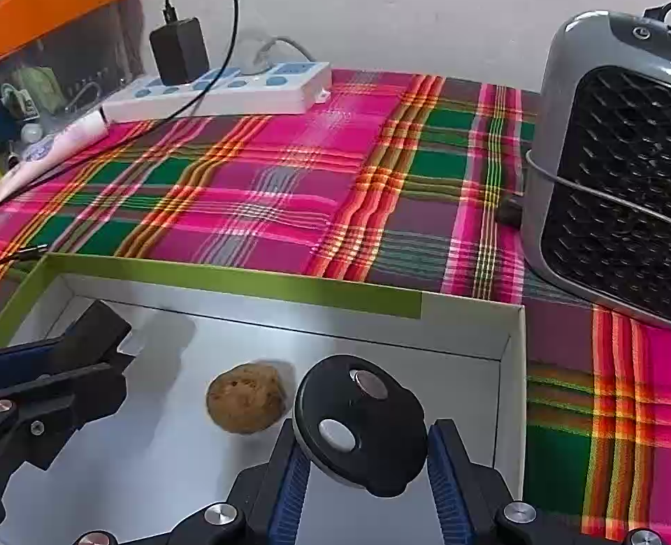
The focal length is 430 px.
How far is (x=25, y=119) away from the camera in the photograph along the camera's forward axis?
0.455 metres

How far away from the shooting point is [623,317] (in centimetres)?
17.3

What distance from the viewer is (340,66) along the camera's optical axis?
492 mm

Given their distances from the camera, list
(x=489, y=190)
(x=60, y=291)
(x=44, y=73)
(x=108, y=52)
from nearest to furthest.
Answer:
(x=60, y=291)
(x=489, y=190)
(x=44, y=73)
(x=108, y=52)

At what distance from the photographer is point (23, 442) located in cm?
9.5

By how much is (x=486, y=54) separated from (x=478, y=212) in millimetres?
293

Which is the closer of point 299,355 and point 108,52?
point 299,355

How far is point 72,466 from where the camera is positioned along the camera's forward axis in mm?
150

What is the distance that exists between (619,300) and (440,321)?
0.290 feet

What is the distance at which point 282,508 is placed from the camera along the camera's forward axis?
79mm

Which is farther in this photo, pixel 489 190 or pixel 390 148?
pixel 390 148

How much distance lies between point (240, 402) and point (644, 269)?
170 mm

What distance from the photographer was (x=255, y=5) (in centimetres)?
46.7

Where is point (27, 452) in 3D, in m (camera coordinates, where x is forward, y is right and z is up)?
(0.097, -0.095, -0.050)

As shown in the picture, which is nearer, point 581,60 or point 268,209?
point 581,60

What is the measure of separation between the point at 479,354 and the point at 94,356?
14.9 centimetres

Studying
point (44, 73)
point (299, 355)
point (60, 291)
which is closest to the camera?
point (299, 355)

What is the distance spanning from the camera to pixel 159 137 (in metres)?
0.367

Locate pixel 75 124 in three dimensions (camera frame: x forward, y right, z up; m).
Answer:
(0.371, -0.270, 0.161)

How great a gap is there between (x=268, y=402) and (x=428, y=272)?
10.4 cm

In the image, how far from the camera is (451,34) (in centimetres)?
42.0

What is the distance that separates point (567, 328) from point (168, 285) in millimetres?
185

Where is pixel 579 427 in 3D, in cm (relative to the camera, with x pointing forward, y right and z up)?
(14.1, 9.6, -5.9)
